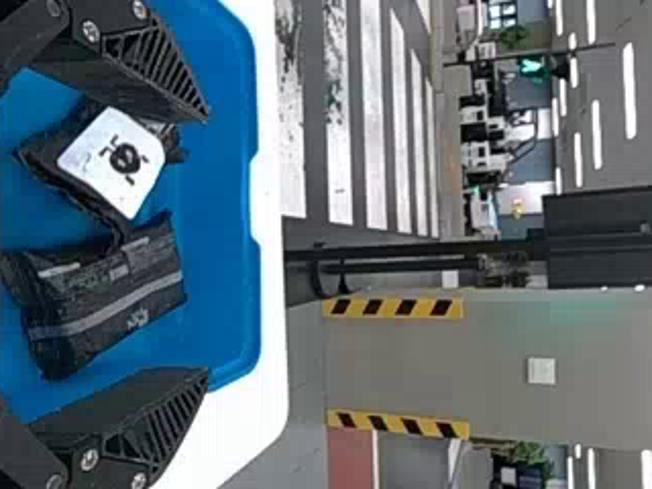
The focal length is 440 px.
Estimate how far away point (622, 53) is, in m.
5.877
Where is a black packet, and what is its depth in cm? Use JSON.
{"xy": [90, 292], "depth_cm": 29.0}
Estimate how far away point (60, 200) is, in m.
0.310
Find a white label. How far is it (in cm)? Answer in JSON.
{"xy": [113, 157], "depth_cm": 29.2}
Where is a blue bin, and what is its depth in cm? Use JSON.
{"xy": [204, 335], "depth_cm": 39.9}
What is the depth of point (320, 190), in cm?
261.2
